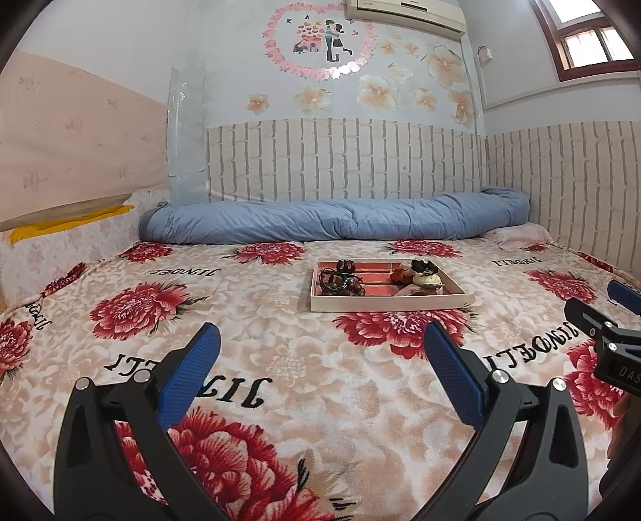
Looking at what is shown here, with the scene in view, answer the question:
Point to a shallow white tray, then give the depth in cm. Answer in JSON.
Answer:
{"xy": [385, 303], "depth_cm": 46.4}

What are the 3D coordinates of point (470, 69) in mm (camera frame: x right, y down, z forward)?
(1092, -1343, 1158)

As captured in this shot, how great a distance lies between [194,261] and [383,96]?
4.473 ft

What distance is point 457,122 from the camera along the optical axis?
129.0cm

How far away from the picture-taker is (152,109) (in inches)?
37.46

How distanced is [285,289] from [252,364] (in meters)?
0.262

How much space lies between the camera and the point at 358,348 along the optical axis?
1.194ft

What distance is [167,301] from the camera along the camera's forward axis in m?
0.476

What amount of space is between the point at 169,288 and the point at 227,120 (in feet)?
3.759

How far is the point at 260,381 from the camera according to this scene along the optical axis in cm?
28.9

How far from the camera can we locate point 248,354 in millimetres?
344

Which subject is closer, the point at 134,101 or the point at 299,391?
the point at 299,391

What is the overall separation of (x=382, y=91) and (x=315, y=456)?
64.58 inches

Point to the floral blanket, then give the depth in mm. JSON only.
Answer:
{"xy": [281, 321], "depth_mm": 437}

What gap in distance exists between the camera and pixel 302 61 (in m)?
1.166

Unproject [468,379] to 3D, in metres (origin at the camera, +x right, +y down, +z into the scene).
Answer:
(0.052, 0.044, 0.067)

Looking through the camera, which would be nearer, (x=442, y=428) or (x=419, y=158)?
(x=442, y=428)

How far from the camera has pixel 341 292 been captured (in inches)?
20.43
